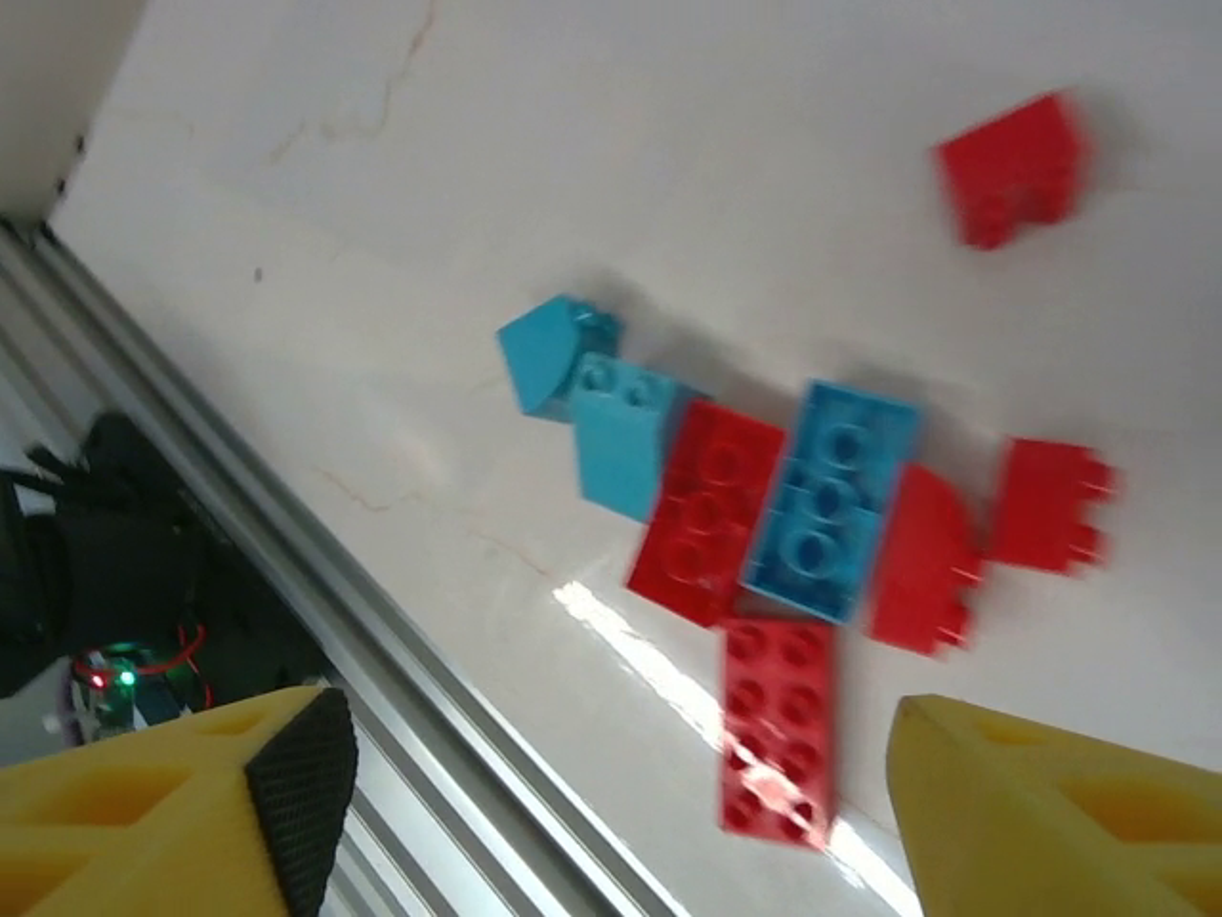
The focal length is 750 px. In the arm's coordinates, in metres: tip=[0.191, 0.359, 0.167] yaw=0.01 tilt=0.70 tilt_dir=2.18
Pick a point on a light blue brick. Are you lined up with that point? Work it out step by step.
Light blue brick: pixel (821, 530)
Going straight down, the gripper lands at: (814, 619)
Error right in the picture ≈ 0.002 m
Error up in the picture ≈ 0.025 m
Picture right, in the arm's axes = (cos(yaw), sin(yaw)) = (cos(0.01), sin(0.01)) = (1.000, 0.010)
Picture up, in the arm's axes = (-sin(yaw), cos(yaw)) = (-0.010, 1.000)
Move = error right · picture right + error up · picture up = 0.002 · (1.000, 0.010) + 0.025 · (-0.010, 1.000) = (0.002, 0.025) m
New position = tip + move = (0.191, 0.359) + (0.002, 0.025) = (0.193, 0.384) m
Length of the move = √(0.002² + 0.025²) = 0.025 m
Lined up (within 0.02 m)? 0.025 ≥ 0.02, so no
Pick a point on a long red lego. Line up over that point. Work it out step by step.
Long red lego: pixel (722, 459)
Going straight down, the gripper lands at: (814, 619)
Error right in the picture ≈ -0.027 m
Error up in the picture ≈ 0.046 m
Picture right, in the arm's axes = (cos(yaw), sin(yaw)) = (cos(0.01), sin(0.01)) = (1.000, 0.010)
Picture up, in the arm's axes = (-sin(yaw), cos(yaw)) = (-0.010, 1.000)
Move = error right · picture right + error up · picture up = -0.027 · (1.000, 0.010) + 0.046 · (-0.010, 1.000) = (-0.027, 0.046) m
New position = tip + move = (0.191, 0.359) + (-0.027, 0.046) = (0.164, 0.405) m
Length of the move = √((-0.027)² + 0.046²) = 0.053 m
Lined up already (within 0.02 m)? 0.053 ≥ 0.02, so no
